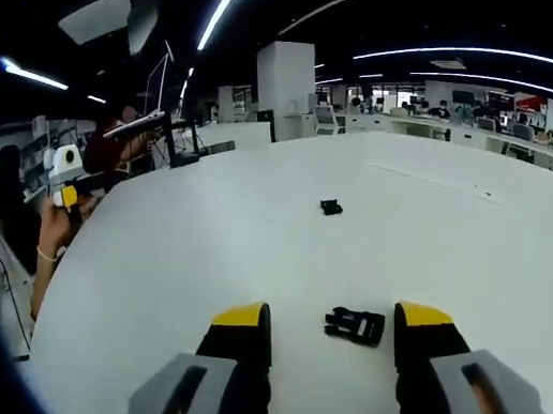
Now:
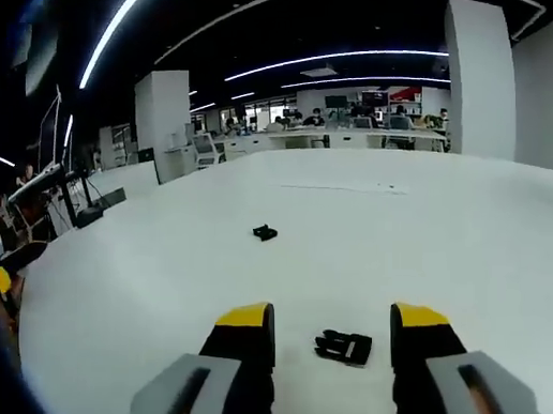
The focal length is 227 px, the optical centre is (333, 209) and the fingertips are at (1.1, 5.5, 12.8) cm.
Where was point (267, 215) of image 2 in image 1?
[344, 191]
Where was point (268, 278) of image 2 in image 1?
[316, 251]
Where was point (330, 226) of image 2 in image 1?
[402, 216]
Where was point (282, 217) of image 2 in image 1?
[358, 196]
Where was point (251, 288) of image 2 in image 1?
[297, 258]
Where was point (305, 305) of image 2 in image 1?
[340, 285]
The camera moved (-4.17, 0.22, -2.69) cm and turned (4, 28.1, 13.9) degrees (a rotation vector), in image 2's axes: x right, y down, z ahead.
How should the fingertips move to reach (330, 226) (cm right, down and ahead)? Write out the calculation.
In image 1: (402, 216)
Lens distortion: small
With the camera's turn undone = (402, 216) rotated by (-4, -28.1, -13.9) degrees = (291, 229)
Parallax in x = 291 - 330 = -39 px
Pixels from centre = 291 - 333 = -42 px
Depth = (focal length * move right - pixels from centre * move ahead) / parallax = (227 * (-4.17) - (-42) * (-2.69)) / (-39) = (-946.59 - 112.98) / (-39) = -1059.57 / (-39) = 27.2 cm
Right of the camera = (x - centre x) * depth / focal length = (330 - 333) * 27.2 / 227 = -0.4 cm
Down from the camera = (y - centre y) * depth / focal length = (226 - 209) * 27.2 / 227 = 2.0 cm
From the fingertips = (right, down, depth) - fingertips = (-0.4, 2.0, 27.2) - (1.1, 5.5, 12.8) = (-1.5, -3.5, 14.4) cm
Would closing now pinch that exact spot? no
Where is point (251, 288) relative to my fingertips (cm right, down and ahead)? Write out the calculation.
In image 1: (297, 258)
Lens distortion: too large to triangulate
Depth by eye ~ 17.2 cm
Right of the camera ~ -6.8 cm
Down from the camera ~ 6.6 cm
From the fingertips = (right, down, depth) - fingertips = (-6.8, 6.6, 17.2) - (1.1, 5.5, 12.8) = (-7.9, 1.1, 4.4) cm
Would closing now pinch that exact spot? no
